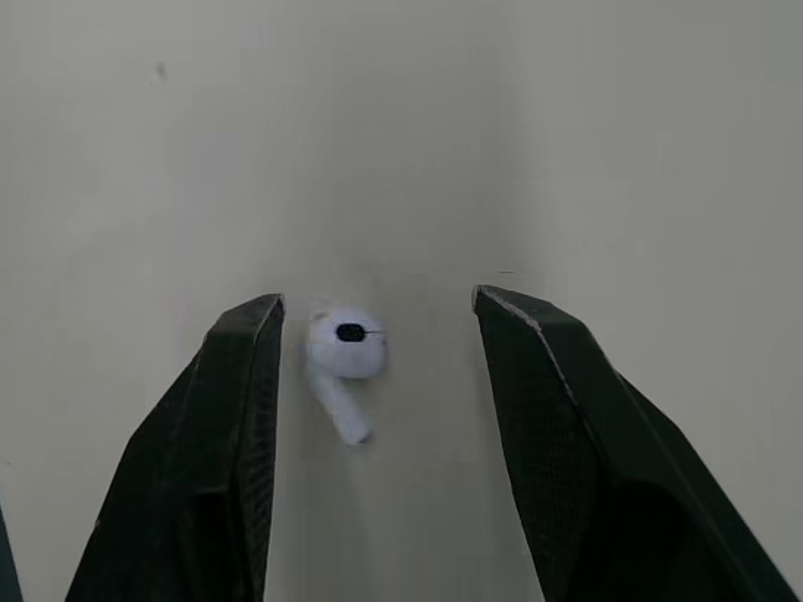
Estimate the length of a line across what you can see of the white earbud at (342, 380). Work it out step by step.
True span ≈ 2.5 cm
Edges: (338, 431), (349, 308)
Span in the image = √((349 − 338)² + (431 − 308)²) = 123 px
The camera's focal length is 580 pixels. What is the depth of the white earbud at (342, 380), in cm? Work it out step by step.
Distance = focal length × true span / span in the image = 580 × 2.5 / 123 = 11.8 cm
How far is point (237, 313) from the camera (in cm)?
8.6
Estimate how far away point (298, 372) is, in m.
0.119
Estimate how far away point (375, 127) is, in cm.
12.0
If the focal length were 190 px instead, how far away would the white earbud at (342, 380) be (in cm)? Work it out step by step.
Distance = focal length × true span / span in the image = 190 × 2.5 / 123 = 3.9 cm
